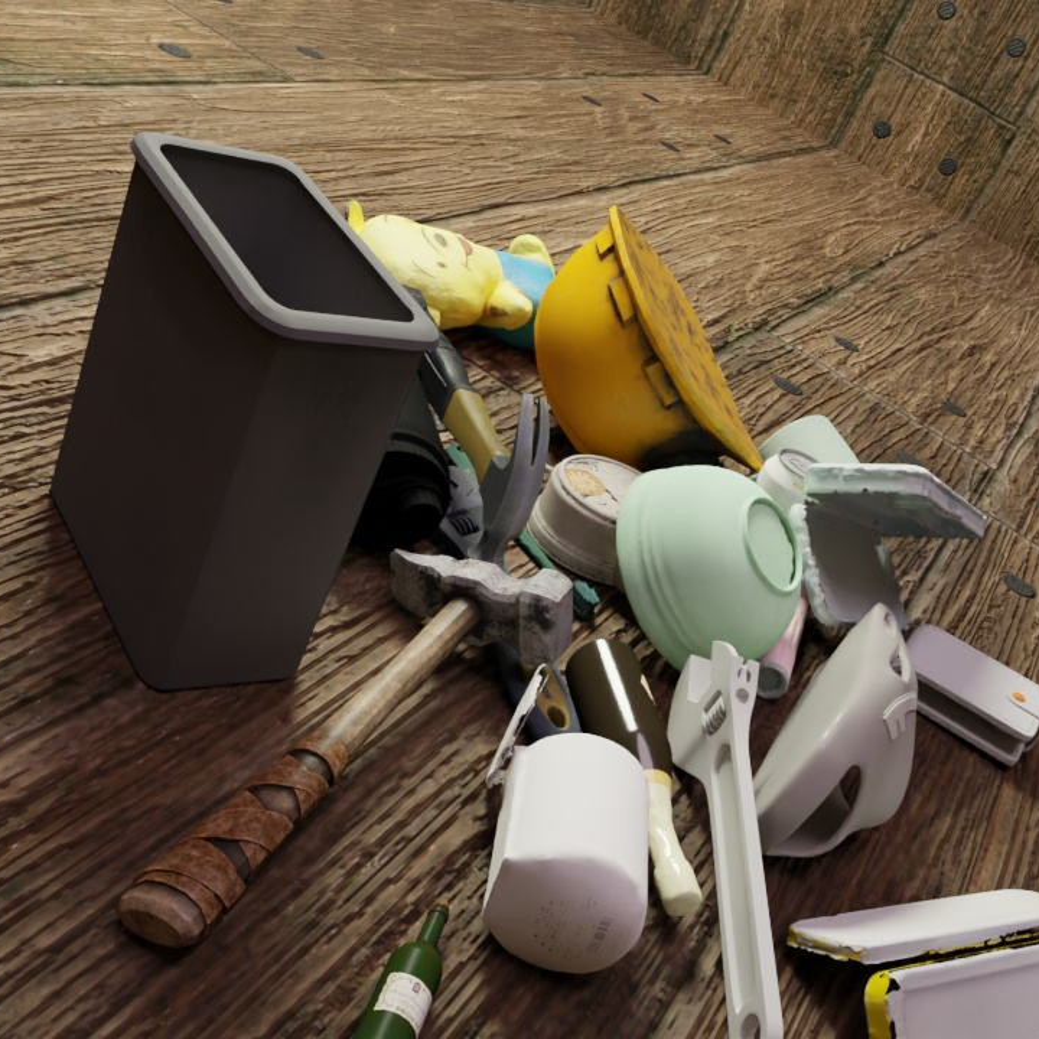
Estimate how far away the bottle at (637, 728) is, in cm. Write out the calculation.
Edge pixels: (590, 641), (693, 914)
Physical size ≈ 16.3 cm
Size in pixels = √((693 - 590)² + (914 - 641)²) = 292 px
Focal length ≈ 1320 px
Depth = focal length · physical size / size in pixels = 1320 · 16.3 / 292 = 73.7 cm
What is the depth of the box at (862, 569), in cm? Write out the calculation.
Edge pixels: (802, 523), (986, 523)
Physical size ≈ 13.7 cm
Size in pixels = 986 - 802 = 184 px
Depth = focal length · physical size / size in pixels = 1320 · 13.7 / 184 = 98.3 cm
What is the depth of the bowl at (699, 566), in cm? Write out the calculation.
Edge pixels: (680, 465), (680, 668)
Physical size ≈ 13.5 cm
Size in pixels = 668 - 465 = 203 px
Depth = focal length · physical size / size in pixels = 1320 · 13.5 / 203 = 87.8 cm
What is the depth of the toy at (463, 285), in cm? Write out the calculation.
Edge pixels: (347, 219), (555, 270)
Physical size ≈ 18.8 cm
Size in pixels = √((555 - 347)² + (270 - 219)²) = 214 px
Depth = focal length · physical size / size in pixels = 1320 · 18.8 / 214 = 116.0 cm
